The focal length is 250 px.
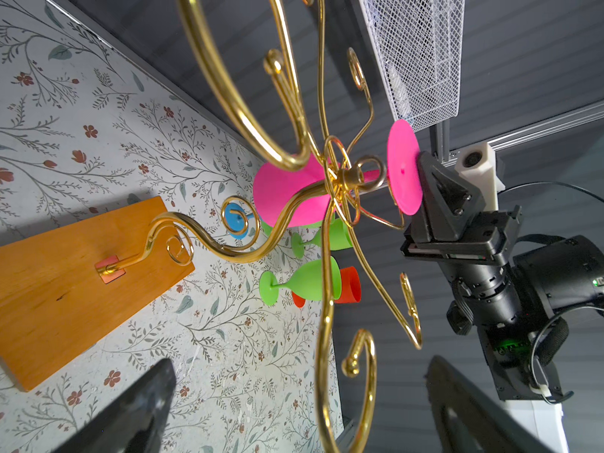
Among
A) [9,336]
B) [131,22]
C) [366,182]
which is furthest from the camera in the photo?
[131,22]

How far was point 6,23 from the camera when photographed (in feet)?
0.920

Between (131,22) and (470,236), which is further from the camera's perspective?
(131,22)

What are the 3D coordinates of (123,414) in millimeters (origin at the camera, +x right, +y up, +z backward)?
(-48, -48, -68)

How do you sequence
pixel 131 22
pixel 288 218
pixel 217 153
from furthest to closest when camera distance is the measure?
1. pixel 217 153
2. pixel 131 22
3. pixel 288 218

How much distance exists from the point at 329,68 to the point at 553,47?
1.481 ft

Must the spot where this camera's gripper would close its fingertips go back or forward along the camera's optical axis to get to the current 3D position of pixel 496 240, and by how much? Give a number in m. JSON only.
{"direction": "forward", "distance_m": 0.125}

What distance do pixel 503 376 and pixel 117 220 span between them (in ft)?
1.577

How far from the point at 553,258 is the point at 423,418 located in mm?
693

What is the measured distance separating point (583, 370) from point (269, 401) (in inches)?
29.14

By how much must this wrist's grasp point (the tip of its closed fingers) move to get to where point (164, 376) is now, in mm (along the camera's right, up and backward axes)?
(-47, 2, 8)

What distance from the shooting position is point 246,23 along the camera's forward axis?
419mm

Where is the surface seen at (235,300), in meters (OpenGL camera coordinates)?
(-0.131, -0.135, -0.495)

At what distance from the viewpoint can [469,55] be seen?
20.22 inches

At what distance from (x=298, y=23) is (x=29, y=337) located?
0.520 meters

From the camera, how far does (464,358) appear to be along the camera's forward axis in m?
0.724

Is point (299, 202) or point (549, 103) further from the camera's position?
point (549, 103)

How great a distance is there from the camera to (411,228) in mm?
272

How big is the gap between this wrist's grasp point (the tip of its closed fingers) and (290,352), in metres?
0.571

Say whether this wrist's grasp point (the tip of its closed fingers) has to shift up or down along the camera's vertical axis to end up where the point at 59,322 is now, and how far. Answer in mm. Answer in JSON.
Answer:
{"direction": "down", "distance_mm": 39}

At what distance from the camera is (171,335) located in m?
0.369

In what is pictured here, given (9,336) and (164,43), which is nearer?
(9,336)

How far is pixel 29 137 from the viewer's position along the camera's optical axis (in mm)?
277

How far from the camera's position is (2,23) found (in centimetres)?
27.7

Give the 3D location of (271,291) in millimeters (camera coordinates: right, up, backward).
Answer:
(-72, -143, -598)

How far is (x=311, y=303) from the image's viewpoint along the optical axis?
2.498 feet

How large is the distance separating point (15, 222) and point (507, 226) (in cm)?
47.2
